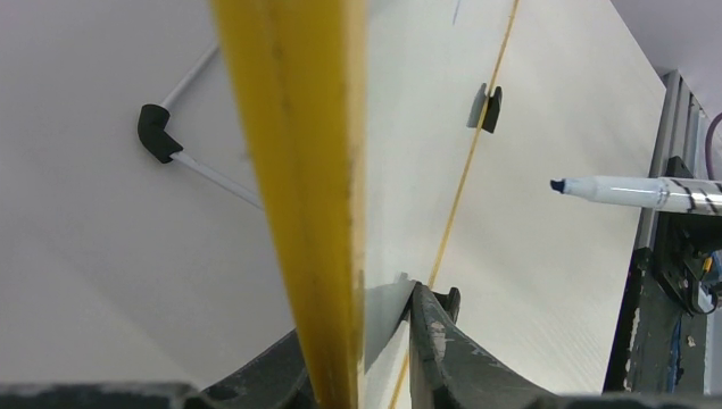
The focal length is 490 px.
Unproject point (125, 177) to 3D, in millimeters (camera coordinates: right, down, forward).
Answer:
(-95, -11, 201)

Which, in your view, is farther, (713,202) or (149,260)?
(149,260)

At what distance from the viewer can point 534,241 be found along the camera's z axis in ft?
1.146

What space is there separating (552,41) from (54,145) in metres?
0.436

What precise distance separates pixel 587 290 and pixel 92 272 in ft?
1.093

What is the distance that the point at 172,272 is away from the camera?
19.9 centimetres

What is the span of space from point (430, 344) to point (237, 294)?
0.136m

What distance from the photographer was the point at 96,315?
0.585 ft

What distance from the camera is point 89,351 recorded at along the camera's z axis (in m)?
0.173

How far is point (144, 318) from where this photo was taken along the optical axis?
0.187 meters

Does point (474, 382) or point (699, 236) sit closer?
point (474, 382)

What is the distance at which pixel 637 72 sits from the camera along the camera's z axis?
0.592m

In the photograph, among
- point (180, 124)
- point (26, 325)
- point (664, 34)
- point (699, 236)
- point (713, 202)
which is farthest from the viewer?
point (664, 34)

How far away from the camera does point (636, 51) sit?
611 mm

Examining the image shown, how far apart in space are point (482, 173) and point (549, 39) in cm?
21.6

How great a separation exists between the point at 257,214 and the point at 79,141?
76 millimetres

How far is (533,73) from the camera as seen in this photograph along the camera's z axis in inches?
16.98

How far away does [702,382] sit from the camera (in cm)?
41.9

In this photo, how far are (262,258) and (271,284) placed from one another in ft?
0.041

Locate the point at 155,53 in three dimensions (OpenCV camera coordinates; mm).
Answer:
(-93, -68, 228)

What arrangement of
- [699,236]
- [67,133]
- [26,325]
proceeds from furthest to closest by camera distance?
[699,236]
[67,133]
[26,325]

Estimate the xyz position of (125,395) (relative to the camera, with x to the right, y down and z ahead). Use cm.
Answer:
(-1.6, 1.3, 3.4)

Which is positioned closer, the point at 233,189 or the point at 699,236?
the point at 233,189
